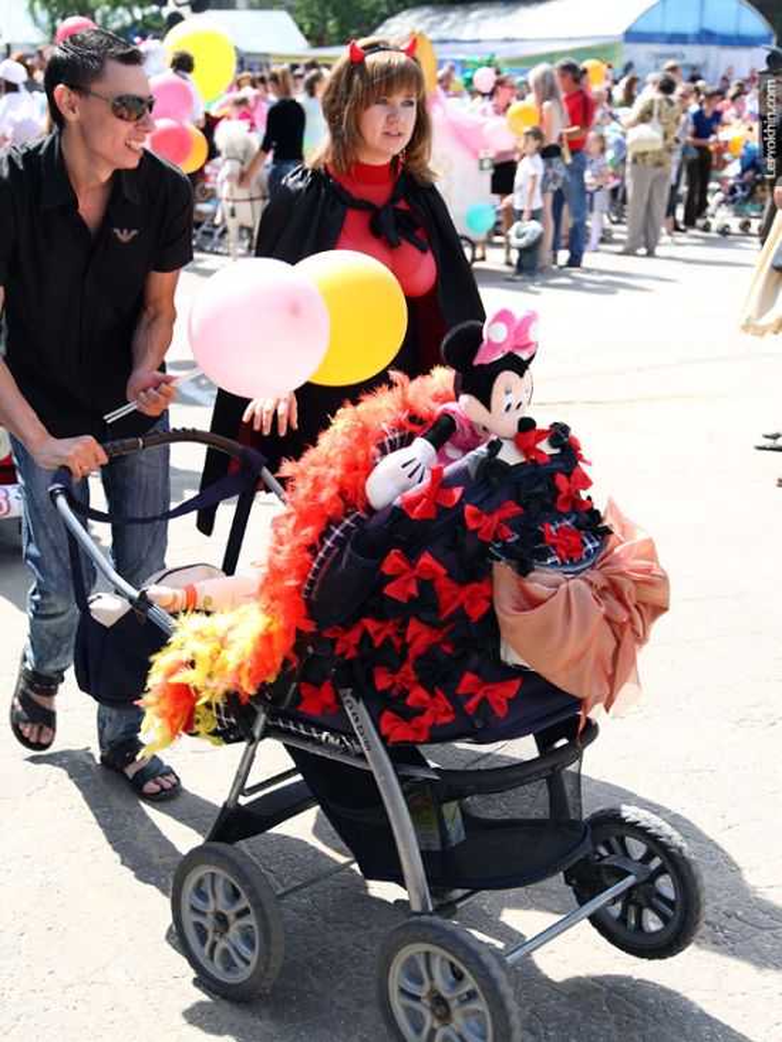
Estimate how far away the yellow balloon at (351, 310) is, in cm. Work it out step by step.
Edge pixels: (347, 250), (347, 387)
Physical size ~ 32.6 cm
Size in the image = 387 - 250 = 137 px
Focal length ~ 1340 px
Distance from the camera = focal length * physical size / size in the image = 1340 * 32.6 / 137 = 318.9 cm
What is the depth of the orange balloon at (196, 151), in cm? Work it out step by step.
Edge pixels: (196, 127), (188, 175)
Physical size ~ 29.4 cm
Size in the image = sqrt((196 - 188)**2 + (175 - 127)**2) = 49 px
Distance from the camera = focal length * physical size / size in the image = 1340 * 29.4 / 49 = 804.0 cm
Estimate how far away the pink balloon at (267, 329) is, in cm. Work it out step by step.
Edge pixels: (187, 329), (329, 329)
Physical size ~ 30.3 cm
Size in the image = 329 - 187 = 142 px
Distance from the camera = focal length * physical size / size in the image = 1340 * 30.3 / 142 = 285.9 cm
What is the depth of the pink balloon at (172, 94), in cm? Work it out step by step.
Edge pixels: (172, 73), (172, 120)
Physical size ~ 28.6 cm
Size in the image = 120 - 73 = 47 px
Distance from the camera = focal length * physical size / size in the image = 1340 * 28.6 / 47 = 815.4 cm
